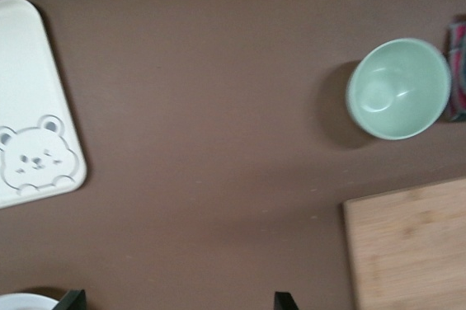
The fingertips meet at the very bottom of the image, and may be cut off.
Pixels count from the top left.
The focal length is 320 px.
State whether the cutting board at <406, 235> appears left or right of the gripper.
Confirmed: right.
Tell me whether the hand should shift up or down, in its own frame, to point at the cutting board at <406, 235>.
You'd move down.
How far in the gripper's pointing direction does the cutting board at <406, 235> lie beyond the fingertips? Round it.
0.29 meters.
